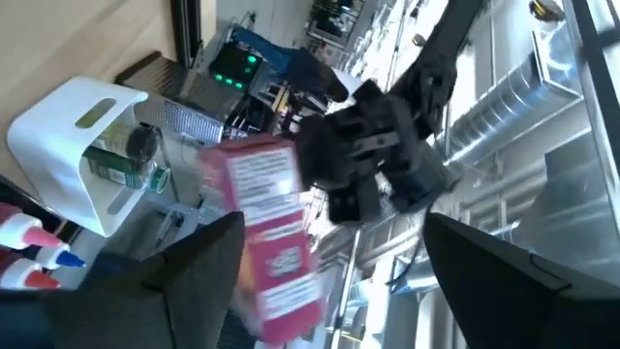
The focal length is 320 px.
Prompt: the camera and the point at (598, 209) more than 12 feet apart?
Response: no

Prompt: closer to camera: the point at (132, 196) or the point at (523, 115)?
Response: the point at (132, 196)

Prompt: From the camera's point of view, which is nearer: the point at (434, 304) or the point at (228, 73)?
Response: the point at (434, 304)

